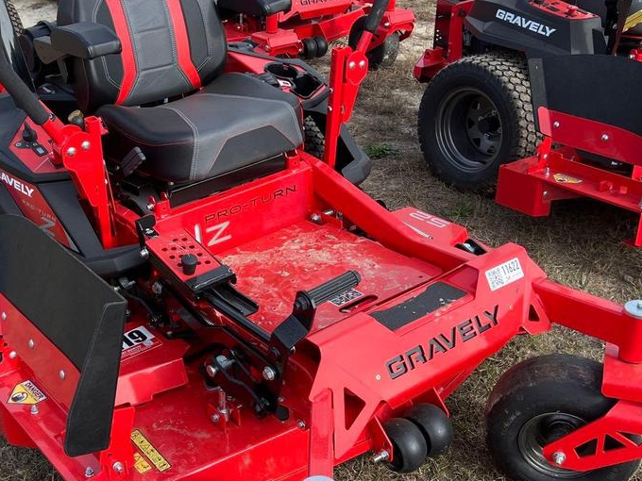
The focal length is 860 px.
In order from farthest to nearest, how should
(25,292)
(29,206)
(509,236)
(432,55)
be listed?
1. (432,55)
2. (509,236)
3. (29,206)
4. (25,292)

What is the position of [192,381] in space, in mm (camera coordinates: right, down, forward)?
(-452, 495, 2958)

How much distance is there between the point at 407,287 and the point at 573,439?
0.75m

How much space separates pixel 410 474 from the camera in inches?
121

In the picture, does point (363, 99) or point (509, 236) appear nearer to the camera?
point (509, 236)

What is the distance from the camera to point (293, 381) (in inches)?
102

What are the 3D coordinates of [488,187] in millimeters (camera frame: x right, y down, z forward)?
(937, -297, 4974)

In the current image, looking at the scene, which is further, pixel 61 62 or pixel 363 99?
pixel 363 99

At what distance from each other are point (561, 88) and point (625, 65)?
1.04ft

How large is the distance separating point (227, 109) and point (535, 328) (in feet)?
4.77

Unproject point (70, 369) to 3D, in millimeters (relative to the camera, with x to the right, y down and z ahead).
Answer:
(-703, 361, 2335)

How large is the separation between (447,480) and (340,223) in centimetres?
115

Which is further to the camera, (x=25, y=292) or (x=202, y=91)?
(x=202, y=91)

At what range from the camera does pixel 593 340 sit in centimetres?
383

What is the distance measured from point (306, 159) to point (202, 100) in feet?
1.65

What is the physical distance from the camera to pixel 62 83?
374cm

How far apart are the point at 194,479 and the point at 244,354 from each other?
0.46m

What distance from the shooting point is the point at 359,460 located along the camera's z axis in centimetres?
311

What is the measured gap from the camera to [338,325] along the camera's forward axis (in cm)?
252

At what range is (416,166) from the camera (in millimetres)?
5574

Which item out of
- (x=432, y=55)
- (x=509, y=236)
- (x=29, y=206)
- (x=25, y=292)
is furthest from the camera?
(x=432, y=55)

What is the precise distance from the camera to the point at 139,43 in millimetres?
3567

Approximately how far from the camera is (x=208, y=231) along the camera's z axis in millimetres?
3404
